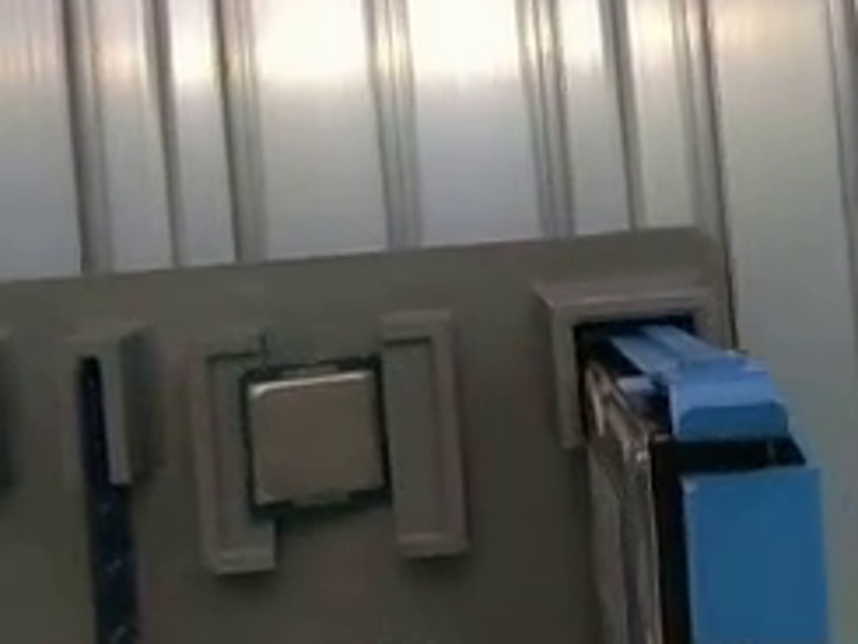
Could a parallel gripper set to 7 centimetres close around the small processor chip located at (316, 435)? True or false?
True.
How far is the small processor chip located at (316, 435) from where the picture was taken in cm? No need to be exact. Don't use digits.
Thirty-four centimetres.
